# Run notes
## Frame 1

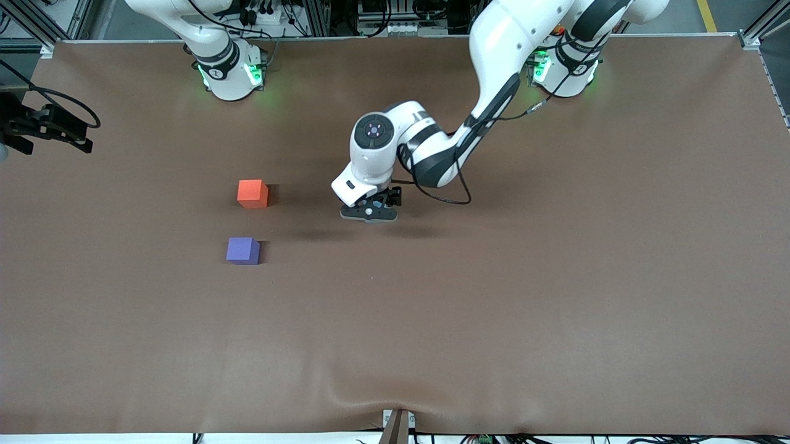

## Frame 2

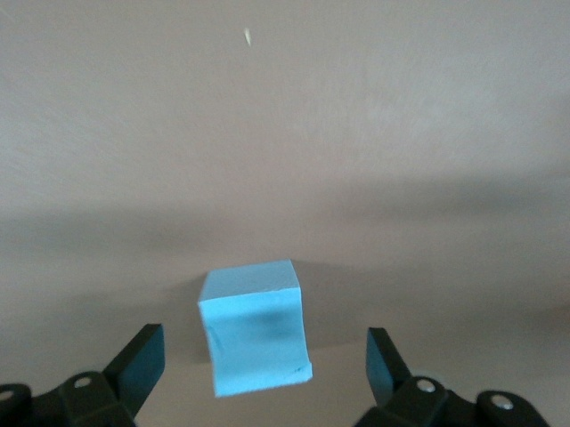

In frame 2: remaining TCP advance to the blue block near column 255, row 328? about 0.03 m
